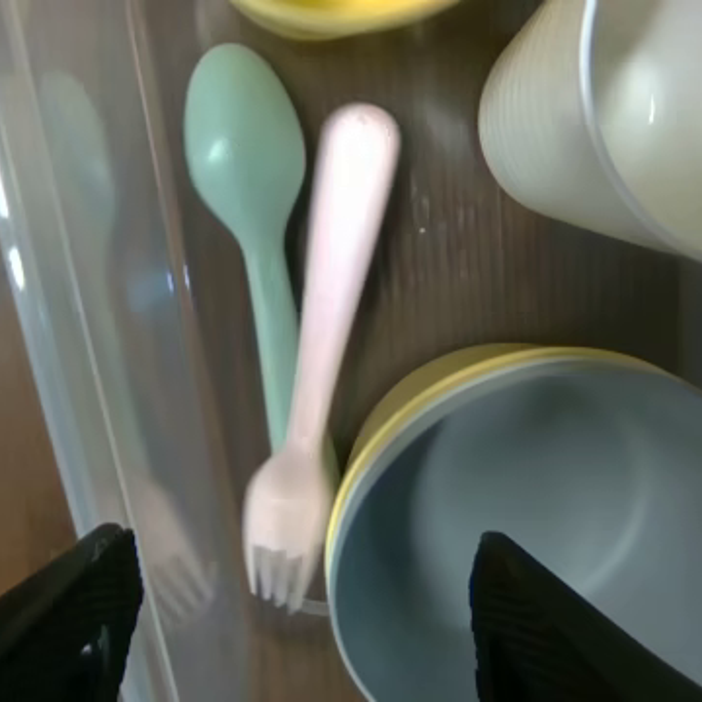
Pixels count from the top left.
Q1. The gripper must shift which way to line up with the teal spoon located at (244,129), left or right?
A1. Left

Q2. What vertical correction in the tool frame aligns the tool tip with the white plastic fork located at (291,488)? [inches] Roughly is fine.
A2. Down 2 inches

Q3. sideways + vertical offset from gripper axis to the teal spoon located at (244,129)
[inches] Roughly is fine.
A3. Left 1 inch, then up 2 inches

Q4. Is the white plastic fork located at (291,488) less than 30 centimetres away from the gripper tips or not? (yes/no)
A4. Yes

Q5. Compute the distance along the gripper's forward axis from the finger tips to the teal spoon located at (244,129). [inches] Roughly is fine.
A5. 5 inches

